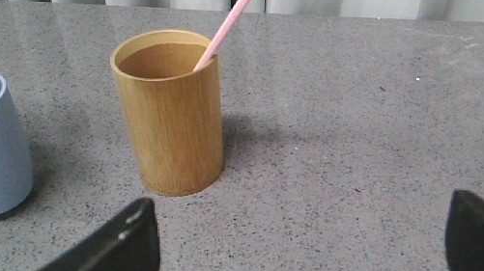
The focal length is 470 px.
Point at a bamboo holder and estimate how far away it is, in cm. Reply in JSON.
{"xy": [170, 101], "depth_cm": 36.2}
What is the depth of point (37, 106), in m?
0.52
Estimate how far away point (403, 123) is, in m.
0.53
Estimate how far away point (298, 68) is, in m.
0.61
